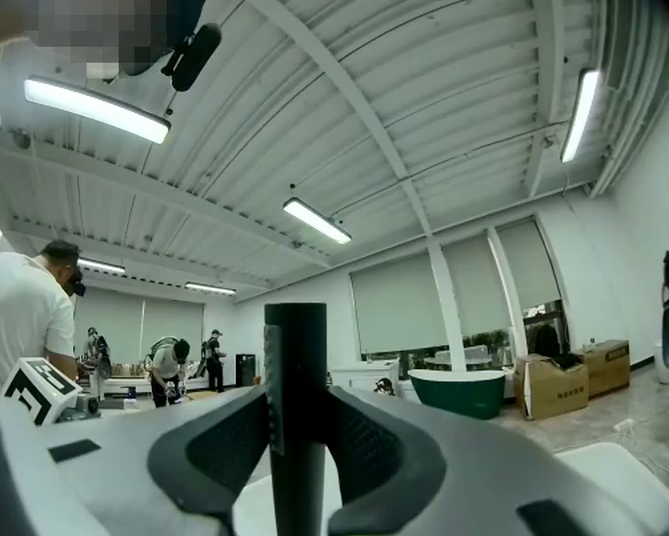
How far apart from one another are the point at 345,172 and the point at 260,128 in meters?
0.96

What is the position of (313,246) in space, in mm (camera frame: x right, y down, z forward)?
(-353, -384, 3486)

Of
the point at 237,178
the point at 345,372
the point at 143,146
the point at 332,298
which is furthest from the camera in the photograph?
the point at 332,298

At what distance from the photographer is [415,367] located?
3023 mm

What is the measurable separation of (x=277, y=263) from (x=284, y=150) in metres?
2.56

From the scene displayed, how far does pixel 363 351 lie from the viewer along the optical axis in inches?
137.54

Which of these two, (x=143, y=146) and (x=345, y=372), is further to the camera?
(x=345, y=372)

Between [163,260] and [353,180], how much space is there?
3331 mm

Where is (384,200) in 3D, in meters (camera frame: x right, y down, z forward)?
(0.656, -0.871, 2.585)

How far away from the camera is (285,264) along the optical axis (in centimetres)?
405.9

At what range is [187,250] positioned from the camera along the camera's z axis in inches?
111.50

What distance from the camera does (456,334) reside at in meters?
2.76

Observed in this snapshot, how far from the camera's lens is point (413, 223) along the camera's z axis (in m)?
3.20

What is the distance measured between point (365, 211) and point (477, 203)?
1.73m

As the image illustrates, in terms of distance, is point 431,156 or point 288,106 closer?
point 288,106

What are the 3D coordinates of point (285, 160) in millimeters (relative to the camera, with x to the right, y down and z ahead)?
(-434, -1032, 1779)

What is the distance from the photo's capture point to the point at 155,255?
8.698ft

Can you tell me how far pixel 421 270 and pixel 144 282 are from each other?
19.746 ft

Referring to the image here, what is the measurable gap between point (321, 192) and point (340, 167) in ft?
1.31

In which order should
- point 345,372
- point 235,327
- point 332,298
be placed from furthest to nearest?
point 235,327
point 332,298
point 345,372

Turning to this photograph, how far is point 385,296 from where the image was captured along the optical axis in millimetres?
3565

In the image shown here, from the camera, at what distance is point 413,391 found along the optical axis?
2.73 metres
